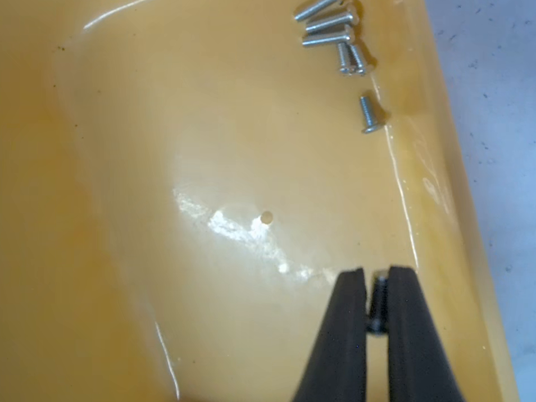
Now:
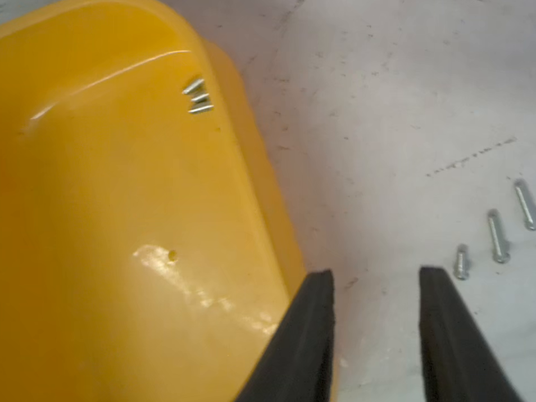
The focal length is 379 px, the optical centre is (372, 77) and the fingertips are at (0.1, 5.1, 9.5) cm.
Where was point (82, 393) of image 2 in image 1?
[148, 369]
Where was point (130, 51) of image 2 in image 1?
out of view
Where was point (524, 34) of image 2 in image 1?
out of view
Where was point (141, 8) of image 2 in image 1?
out of view
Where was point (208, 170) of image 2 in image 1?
[318, 119]
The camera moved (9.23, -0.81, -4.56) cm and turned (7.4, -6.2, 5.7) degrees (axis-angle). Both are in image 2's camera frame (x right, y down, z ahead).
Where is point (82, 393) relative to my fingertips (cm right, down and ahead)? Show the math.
In image 1: (148, 369)
Lens distortion: small
Without the rotation = (148, 369) rotated by (-7.4, 6.2, -5.7) degrees = (211, 457)
Shift in x = 211 - 82 = 129 px
Pixels from centre = 211 - 372 = -161 px
Depth = (focal length · move right - pixels from centre · move ahead) / shift = (379 · 9.23 - (-161) · (-4.56)) / 129 = (3498.17 - 734.16) / 129 = 2764.01 / 129 = 21.4 cm
Right of the camera ≈ -16.4 cm
Down from the camera ≈ 16.7 cm
Offset = (right, down, depth) - fingertips = (-16.4, 16.7, 21.4) - (0.1, 5.1, 9.5) = (-16.5, 11.6, 11.9) cm
If I closed now, would that point be between the fingertips? no
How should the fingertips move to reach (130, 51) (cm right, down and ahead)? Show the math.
In image 1: out of view, so can't triangulate
Depth ≈ 22.1 cm
Right of the camera = (x - centre x) · depth / focal length = (130 - 372) · 22.1 / 379 = -14.1 cm
Down from the camera = (y - centre y) · depth / focal length = (51 - 77) · 22.1 / 379 = -1.5 cm
Offset = (right, down, depth) - fingertips = (-14.1, -1.5, 22.1) - (0.1, 5.1, 9.5) = (-14.2, -6.6, 12.6) cm
If I closed now, would that point be between the fingertips? no
